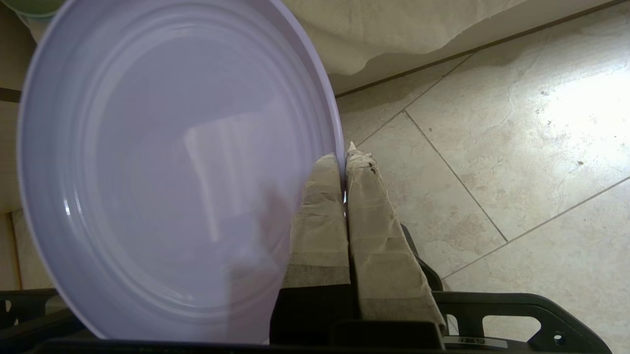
<question>depth of the spot at (x=52, y=253)
I need it in m.</question>
<answer>Around 0.176 metres</answer>
<question>How far off is the spot at (x=92, y=251) from the spot at (x=52, y=253) in m?</question>
<answer>Around 0.019 metres</answer>
<question>Pick the farther one: the spot at (x=532, y=79) or the spot at (x=93, y=319).</question>
<answer>The spot at (x=532, y=79)</answer>
<question>What distance is there between the spot at (x=462, y=46) and the spot at (x=93, y=319) in m?</question>
<answer>Around 0.632 metres</answer>
<question>What distance is the spot at (x=507, y=168) from the camera at in m?</question>
<answer>Around 0.593 metres</answer>
<question>Work out whether the spot at (x=462, y=46) or the spot at (x=234, y=242) is the more distant one.</question>
<answer>The spot at (x=462, y=46)</answer>
